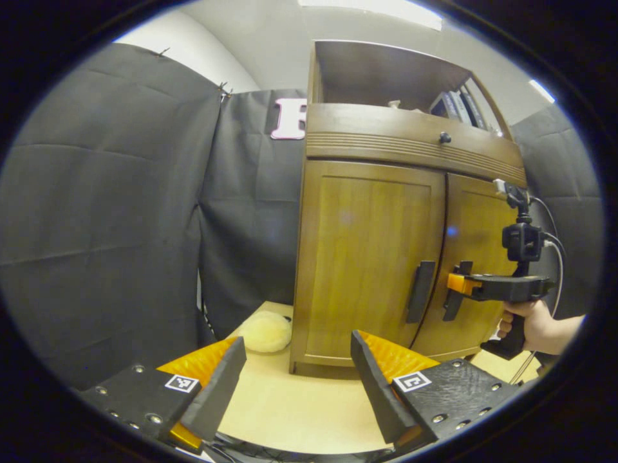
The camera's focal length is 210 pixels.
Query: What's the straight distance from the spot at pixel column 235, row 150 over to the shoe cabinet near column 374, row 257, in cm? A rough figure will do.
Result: 103
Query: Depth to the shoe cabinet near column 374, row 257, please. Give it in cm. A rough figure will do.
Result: 41
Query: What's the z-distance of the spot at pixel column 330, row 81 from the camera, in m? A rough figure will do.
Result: 0.66
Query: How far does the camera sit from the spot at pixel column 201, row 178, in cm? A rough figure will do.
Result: 98
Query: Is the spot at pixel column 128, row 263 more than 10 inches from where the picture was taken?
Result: Yep
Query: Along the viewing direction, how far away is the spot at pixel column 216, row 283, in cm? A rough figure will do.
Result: 108
